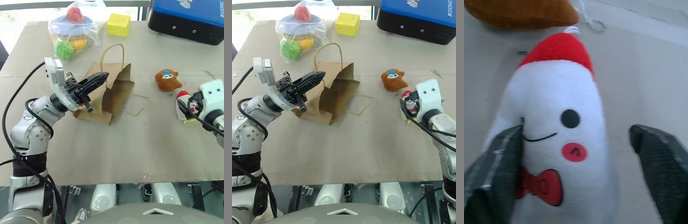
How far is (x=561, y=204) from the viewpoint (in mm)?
78

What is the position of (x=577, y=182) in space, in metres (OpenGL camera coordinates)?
(0.001, -0.030, -0.078)

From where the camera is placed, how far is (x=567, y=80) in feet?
0.33

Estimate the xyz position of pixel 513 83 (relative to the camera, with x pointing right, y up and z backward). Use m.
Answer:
(-0.036, 0.017, -0.103)

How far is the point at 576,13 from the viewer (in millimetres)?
174

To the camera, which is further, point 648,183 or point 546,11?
point 546,11

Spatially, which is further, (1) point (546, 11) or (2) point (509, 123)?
(1) point (546, 11)

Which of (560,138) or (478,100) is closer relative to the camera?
(560,138)

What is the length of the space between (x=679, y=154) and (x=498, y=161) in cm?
6.7

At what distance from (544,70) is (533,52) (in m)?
0.02

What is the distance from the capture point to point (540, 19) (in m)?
0.16

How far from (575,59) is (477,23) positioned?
10.0 centimetres

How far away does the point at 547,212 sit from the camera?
80mm

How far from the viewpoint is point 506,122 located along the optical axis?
0.323 ft

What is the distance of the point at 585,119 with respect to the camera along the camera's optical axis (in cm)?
9.2

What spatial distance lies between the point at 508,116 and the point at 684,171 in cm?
8.3

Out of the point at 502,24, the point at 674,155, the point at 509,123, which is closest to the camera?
the point at 674,155

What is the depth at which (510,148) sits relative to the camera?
0.07 m

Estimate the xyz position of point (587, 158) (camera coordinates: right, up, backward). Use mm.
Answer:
(5, -21, -83)

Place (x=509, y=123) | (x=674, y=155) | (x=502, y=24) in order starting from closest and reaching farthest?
(x=674, y=155) → (x=509, y=123) → (x=502, y=24)

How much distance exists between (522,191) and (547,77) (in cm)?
5.9

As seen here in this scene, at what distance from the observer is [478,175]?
59 mm
